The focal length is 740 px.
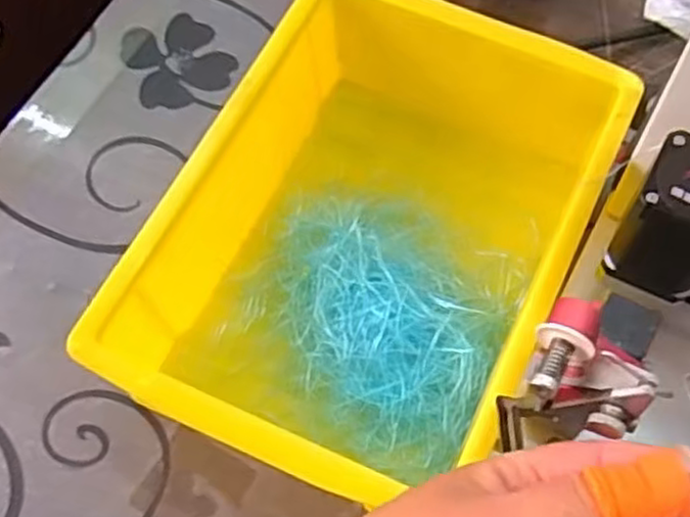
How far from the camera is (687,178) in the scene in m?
0.30

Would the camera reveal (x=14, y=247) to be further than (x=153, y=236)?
Yes

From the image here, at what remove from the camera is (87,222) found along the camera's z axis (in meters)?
0.43

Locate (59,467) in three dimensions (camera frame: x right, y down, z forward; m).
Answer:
(-0.140, 0.104, 0.365)

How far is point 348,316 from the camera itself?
356 mm

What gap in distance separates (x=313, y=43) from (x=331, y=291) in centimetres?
13.6

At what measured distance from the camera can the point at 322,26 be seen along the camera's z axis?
41.4 cm

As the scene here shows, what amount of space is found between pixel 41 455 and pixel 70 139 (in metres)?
0.19

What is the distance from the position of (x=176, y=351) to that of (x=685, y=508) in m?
0.27

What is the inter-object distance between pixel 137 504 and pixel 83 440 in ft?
0.14

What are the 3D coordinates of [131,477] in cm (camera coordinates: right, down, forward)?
(-10.4, 10.7, 35.9)

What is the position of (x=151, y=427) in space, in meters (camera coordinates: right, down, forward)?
(-0.095, 0.085, 0.368)

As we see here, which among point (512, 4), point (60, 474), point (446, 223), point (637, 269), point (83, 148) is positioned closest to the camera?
point (637, 269)

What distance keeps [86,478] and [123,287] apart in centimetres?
10.4

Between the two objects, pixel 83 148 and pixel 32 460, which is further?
pixel 83 148

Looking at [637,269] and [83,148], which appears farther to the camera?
[83,148]

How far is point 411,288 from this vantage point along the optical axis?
364 mm

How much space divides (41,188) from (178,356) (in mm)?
133

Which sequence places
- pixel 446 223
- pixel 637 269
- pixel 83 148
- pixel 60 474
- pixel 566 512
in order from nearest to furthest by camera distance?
1. pixel 566 512
2. pixel 637 269
3. pixel 60 474
4. pixel 446 223
5. pixel 83 148

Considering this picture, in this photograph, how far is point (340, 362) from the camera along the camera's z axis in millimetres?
352

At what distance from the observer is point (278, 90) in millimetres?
390

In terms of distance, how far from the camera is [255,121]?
1.243 ft

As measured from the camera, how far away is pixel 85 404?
0.38m
